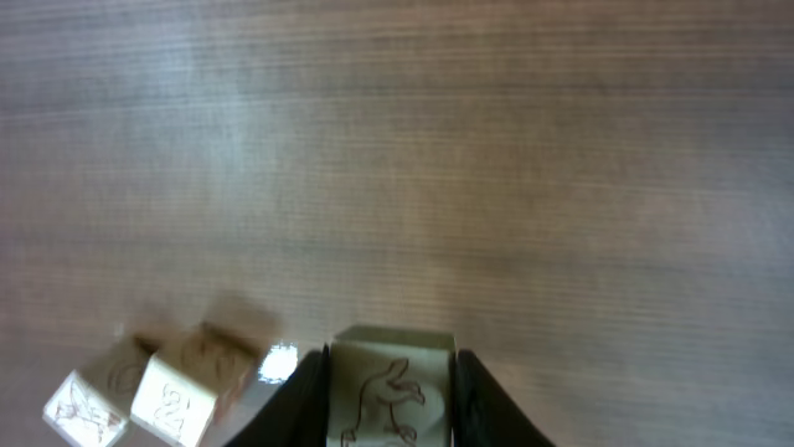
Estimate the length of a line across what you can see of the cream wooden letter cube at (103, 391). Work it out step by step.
Physical span ~ 2.7 cm
Opposite edges: (76, 370), (129, 413)
Apparent span = sqrt((129 - 76)**2 + (413 - 370)**2) = 68 px
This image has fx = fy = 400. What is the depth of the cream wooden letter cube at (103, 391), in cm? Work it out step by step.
Depth = focal length * physical span / apparent span = 400 * 2.7 / 68 = 15.9 cm
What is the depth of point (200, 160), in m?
0.16
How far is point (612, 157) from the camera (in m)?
0.14
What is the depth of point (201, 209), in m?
0.16
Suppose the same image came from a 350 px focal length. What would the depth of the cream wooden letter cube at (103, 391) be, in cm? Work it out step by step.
Depth = focal length * physical span / apparent span = 350 * 2.7 / 68 = 13.9 cm
